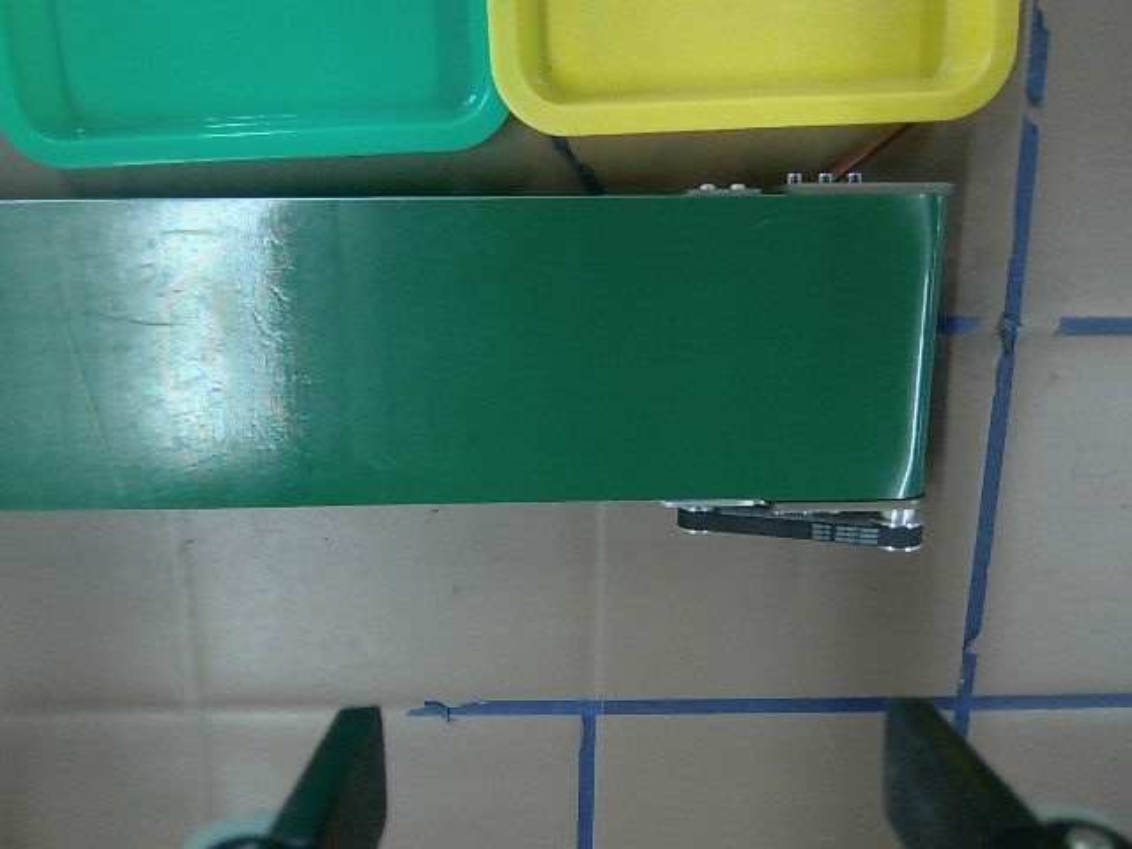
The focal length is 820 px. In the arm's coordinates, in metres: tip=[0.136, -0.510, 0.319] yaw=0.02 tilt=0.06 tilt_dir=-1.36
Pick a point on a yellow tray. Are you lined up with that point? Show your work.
Yellow tray: pixel (584, 66)
Going straight down, the gripper lands at: (589, 467)
Offset right in the image ≈ 0.003 m
Offset up in the image ≈ 0.202 m
Image right, in the arm's axes = (cos(yaw), sin(yaw)) = (cos(0.02), sin(0.02)) = (1.000, 0.020)
Image up, in the arm's axes = (-sin(yaw), cos(yaw)) = (-0.020, 1.000)
Move = offset right * image right + offset up * image up = 0.003 * (1.000, 0.020) + 0.202 * (-0.020, 1.000) = (-0.001, 0.202) m
Target = tip + move = (0.136, -0.510) + (-0.001, 0.202) = (0.135, -0.308) m
Length of the move = sqrt((-0.001)^2 + 0.202^2) = 0.202 m
Lined up (within 0.02 m)? 0.202 >= 0.02, so no
